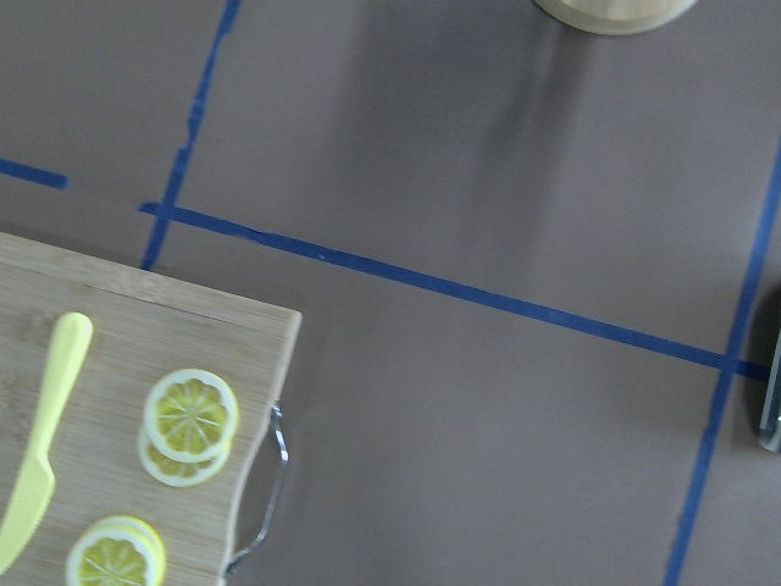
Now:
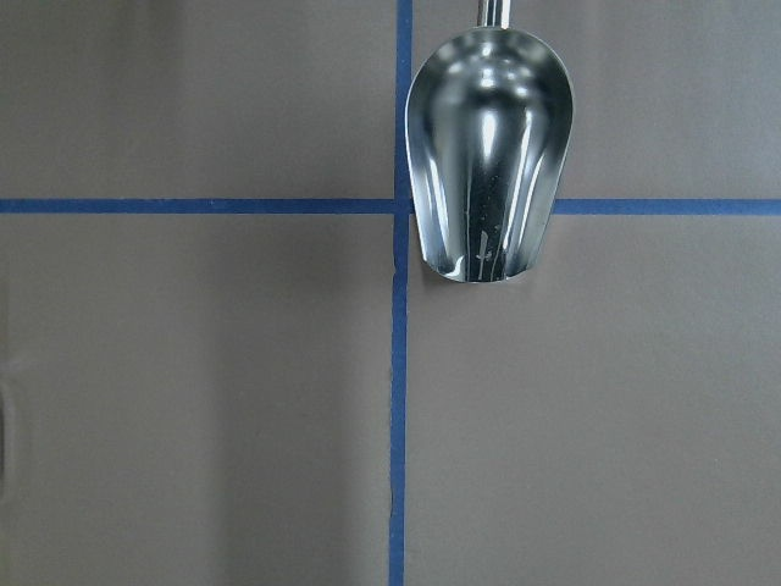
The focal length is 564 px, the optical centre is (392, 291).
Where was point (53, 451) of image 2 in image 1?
[329, 511]
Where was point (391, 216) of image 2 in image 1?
[717, 371]
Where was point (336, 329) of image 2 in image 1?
[639, 463]
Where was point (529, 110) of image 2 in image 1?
out of view
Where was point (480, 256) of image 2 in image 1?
out of view
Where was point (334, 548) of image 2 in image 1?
out of view
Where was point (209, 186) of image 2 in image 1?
[551, 295]
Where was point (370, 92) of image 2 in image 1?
[724, 250]
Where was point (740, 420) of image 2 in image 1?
out of view
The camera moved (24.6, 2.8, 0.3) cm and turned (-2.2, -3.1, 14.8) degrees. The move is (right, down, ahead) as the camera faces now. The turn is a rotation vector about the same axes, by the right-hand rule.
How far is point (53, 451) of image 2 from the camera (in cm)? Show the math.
Same point in image 1: (329, 511)
Lens distortion: small
Corrected for the turn = (329, 511) rotated by (2.2, 3.1, -14.8) degrees = (415, 491)
Disparity in x = 415 - 53 = 362 px
Pixels from centre = 415 - 392 = 23 px
Depth = (focal length * move right - pixels from centre * move ahead) / disparity = (564 * 24.6 - 23 * 0.3) / 362 = (13874.4 - 6.9) / 362 = 13867.5 / 362 = 38.3 cm
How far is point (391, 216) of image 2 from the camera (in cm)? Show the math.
Same point in image 1: (717, 371)
Lens distortion: small
Corrected for the turn = (717, 371) rotated by (2.2, 3.1, -14.8) degrees = (765, 259)
Disparity in x = 765 - 391 = 374 px
Pixels from centre = 765 - 392 = 373 px
Depth = (focal length * move right - pixels from centre * move ahead) / disparity = (564 * 24.6 - 373 * 0.3) / 374 = (13874.4 - 111.9) / 374 = 13762.5 / 374 = 36.8 cm
